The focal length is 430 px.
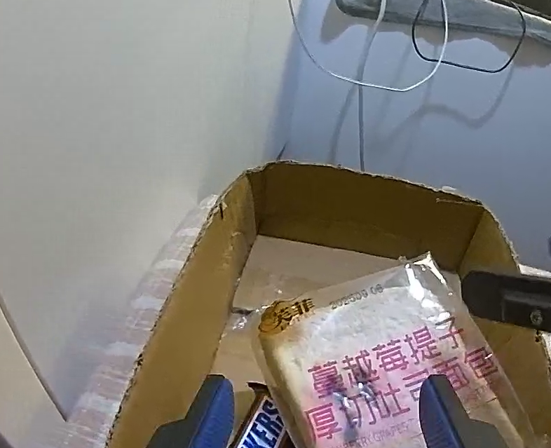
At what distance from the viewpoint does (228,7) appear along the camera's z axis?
1.103 ft

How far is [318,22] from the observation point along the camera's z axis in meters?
0.636

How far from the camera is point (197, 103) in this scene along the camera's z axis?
0.333 meters

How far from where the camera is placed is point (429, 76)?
638mm

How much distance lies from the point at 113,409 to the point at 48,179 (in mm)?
121

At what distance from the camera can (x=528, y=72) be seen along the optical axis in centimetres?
58.1

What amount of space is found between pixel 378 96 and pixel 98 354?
1.956 feet

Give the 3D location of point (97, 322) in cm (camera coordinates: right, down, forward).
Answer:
(-10.7, 5.5, 23.8)

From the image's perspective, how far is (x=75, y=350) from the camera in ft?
0.710

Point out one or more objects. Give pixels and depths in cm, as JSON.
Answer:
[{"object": "cardboard box", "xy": [195, 292], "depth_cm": 20.8}, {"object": "bread packet", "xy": [378, 404], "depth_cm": 14.3}]

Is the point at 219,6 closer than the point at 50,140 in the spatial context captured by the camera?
No

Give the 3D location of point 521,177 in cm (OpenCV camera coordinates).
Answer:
(43.2, -9.4, 67.7)

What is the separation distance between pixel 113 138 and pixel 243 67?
0.773 ft

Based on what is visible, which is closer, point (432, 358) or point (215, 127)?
point (432, 358)

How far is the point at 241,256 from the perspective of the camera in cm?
28.0

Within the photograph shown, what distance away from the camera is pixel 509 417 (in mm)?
132

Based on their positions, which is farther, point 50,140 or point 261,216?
point 261,216

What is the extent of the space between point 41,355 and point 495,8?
27.52 inches
